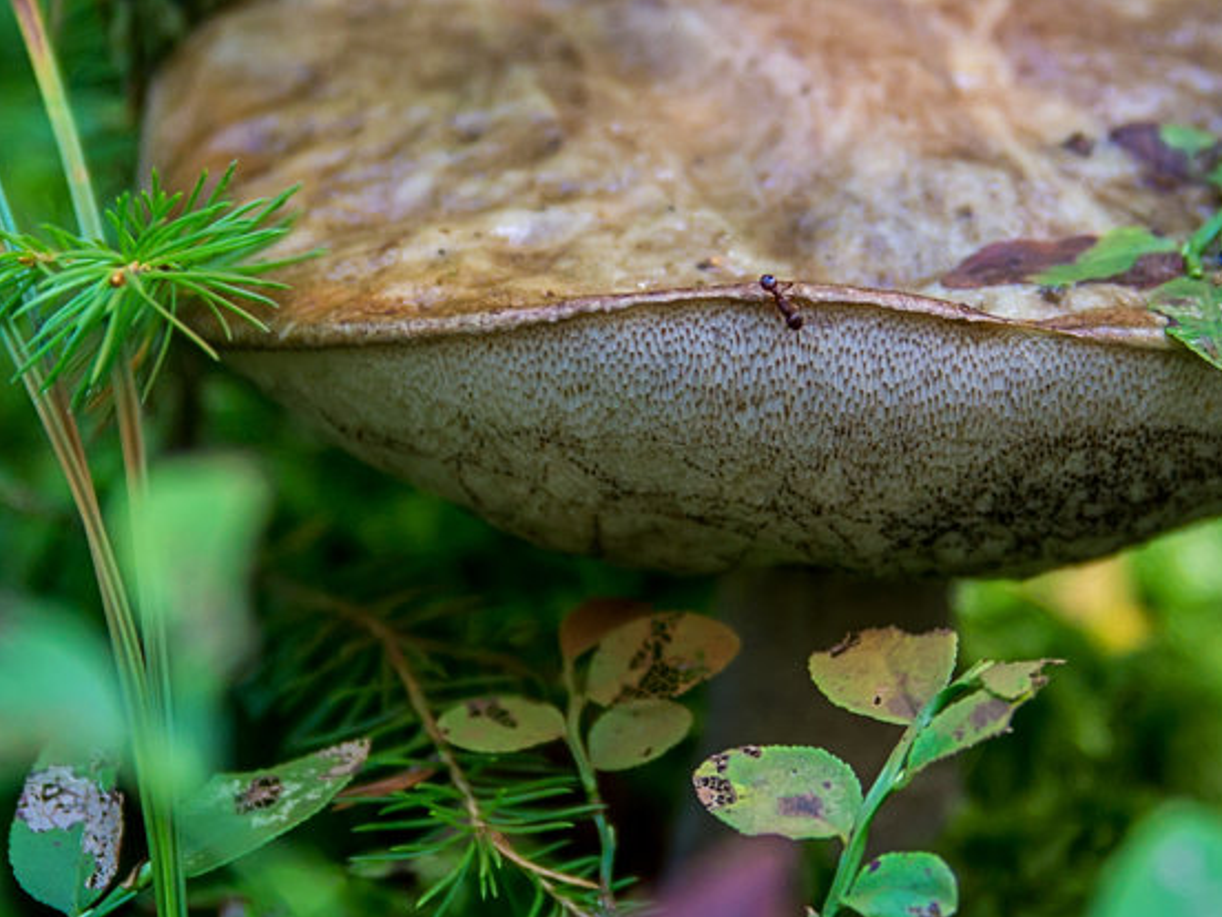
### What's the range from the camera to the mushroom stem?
246 mm.

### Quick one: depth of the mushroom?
194 mm.

